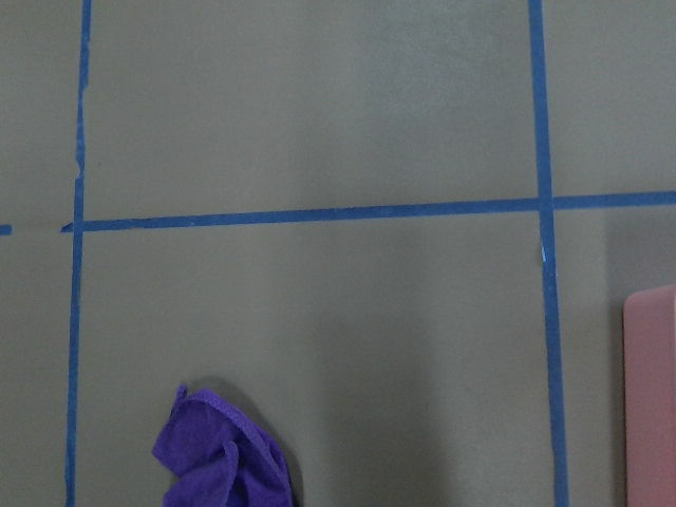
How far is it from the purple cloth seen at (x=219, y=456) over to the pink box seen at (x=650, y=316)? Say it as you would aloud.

thirty-two centimetres

